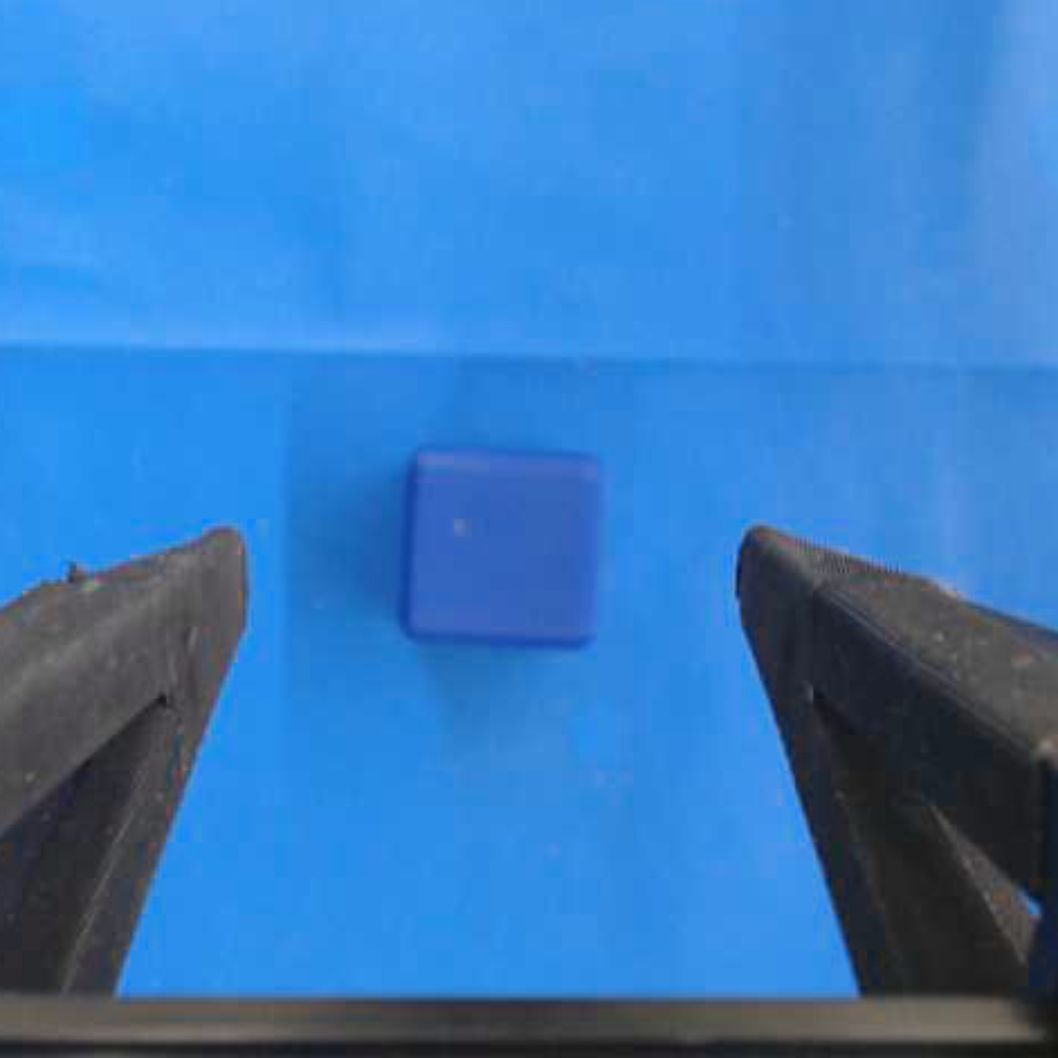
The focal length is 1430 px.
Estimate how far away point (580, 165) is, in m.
0.34
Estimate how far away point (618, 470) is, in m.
0.33
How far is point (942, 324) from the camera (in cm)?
33.7
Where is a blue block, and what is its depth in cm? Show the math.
Position in the image: (502, 549)
Opposite edges: (404, 543), (599, 552)
Apparent span = sqrt((599 - 404)^2 + (552 - 543)^2) = 195 px
Actual span ≈ 4.0 cm
Distance from the camera = focal length * actual span / apparent span = 1430 * 4.0 / 195 = 29.3 cm
